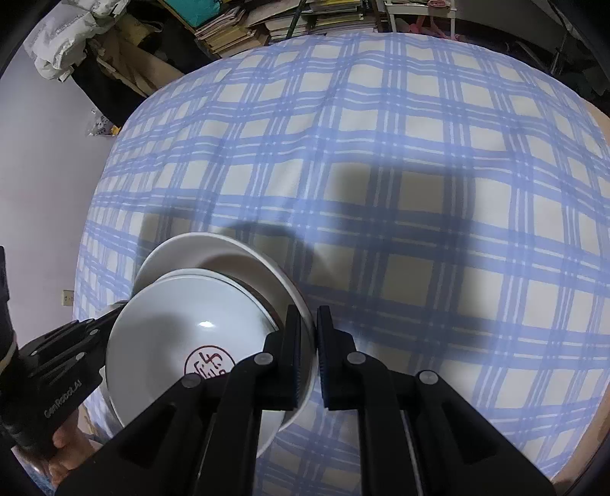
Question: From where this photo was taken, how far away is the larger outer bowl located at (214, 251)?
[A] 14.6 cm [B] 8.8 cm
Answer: A

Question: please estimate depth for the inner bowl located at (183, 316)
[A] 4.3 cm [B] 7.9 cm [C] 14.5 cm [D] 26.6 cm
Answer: C

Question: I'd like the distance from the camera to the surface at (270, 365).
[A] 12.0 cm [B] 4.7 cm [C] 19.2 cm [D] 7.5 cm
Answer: D

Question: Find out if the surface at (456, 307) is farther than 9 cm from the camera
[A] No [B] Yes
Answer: B

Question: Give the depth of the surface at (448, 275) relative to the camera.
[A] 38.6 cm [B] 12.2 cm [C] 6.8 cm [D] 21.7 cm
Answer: B

